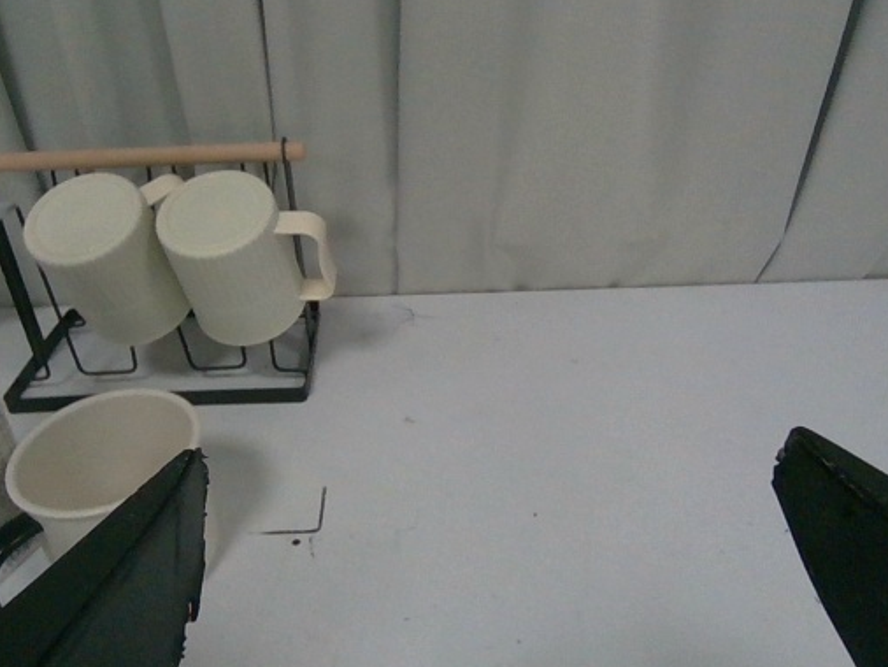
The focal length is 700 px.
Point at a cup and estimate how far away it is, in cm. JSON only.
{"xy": [223, 234], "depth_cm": 42.5}
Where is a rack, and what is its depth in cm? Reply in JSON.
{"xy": [232, 380], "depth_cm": 54.1}
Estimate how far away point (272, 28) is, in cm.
49.4
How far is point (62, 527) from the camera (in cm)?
32.5
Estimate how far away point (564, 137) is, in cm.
55.5
